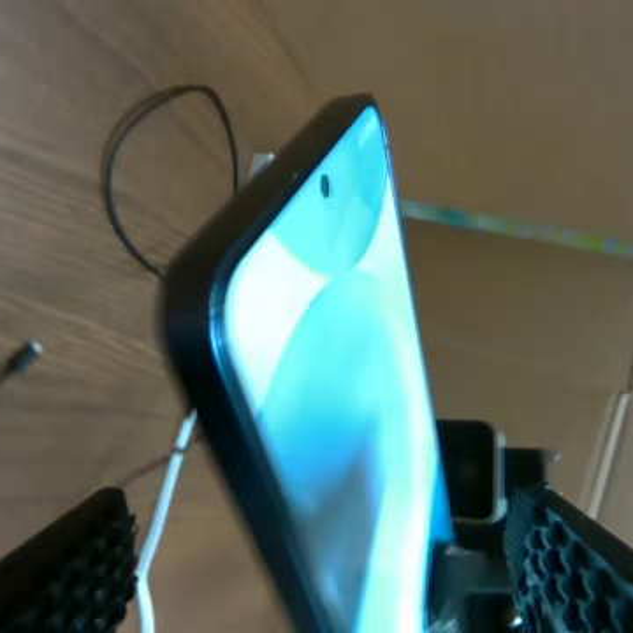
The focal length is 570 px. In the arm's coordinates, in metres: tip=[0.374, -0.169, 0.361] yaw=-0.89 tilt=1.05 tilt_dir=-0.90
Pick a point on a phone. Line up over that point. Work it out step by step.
Phone: pixel (292, 326)
Spot straight below the gripper: (305, 519)
Error right in the picture ≈ -0.006 m
Error up in the picture ≈ 0.040 m
Picture right, in the arm's axes = (cos(yaw), sin(yaw)) = (cos(-0.89), sin(-0.89)) = (0.629, -0.777)
Picture up, in the arm's axes = (-sin(yaw), cos(yaw)) = (0.777, 0.629)
Move = error right * picture right + error up * picture up = -0.006 * (0.629, -0.777) + 0.040 * (0.777, 0.629) = (0.027, 0.030) m
Target = tip + move = (0.374, -0.169) + (0.027, 0.030) = (0.401, -0.139) m
Distance to move = sqrt(0.027^2 + 0.030^2) = 0.040 m
Lined up before moving (within 0.02 m)? 0.040 >= 0.02, so no
